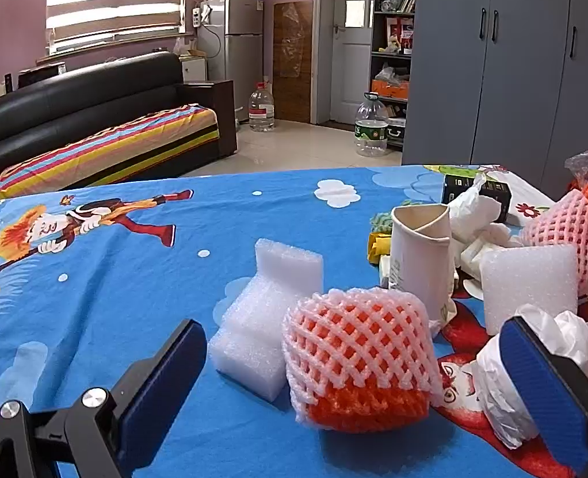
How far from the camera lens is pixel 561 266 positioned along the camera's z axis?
0.605ft

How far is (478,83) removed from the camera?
57.51 inches

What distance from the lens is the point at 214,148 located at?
2.315 metres

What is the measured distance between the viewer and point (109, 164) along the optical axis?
1719 millimetres

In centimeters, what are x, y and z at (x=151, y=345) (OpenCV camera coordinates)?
(-11.2, 8.1, 24.9)

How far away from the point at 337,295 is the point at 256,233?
0.727 feet

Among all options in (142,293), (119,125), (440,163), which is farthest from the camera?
(119,125)

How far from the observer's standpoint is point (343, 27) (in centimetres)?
287.8

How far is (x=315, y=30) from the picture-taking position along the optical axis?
2838 mm

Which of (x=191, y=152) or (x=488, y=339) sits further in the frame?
(x=191, y=152)

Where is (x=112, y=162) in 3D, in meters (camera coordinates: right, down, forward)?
(-1.013, -0.398, 1.735)

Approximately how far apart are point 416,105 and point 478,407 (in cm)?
183.0

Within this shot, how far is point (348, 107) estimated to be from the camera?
10.635 ft

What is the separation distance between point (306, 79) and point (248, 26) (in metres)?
0.804

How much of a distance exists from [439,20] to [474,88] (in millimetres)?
403

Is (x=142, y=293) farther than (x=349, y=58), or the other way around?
(x=349, y=58)

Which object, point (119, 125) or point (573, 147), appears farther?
point (119, 125)

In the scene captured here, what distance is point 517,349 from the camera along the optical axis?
8.9 centimetres

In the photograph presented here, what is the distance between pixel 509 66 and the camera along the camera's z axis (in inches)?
52.07

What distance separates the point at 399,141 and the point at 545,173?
1177 mm

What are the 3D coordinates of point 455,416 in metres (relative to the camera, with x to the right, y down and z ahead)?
(0.095, 0.112, 0.182)

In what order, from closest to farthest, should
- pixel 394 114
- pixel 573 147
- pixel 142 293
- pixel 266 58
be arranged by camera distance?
pixel 142 293 < pixel 573 147 < pixel 394 114 < pixel 266 58

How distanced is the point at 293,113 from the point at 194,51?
1202 mm
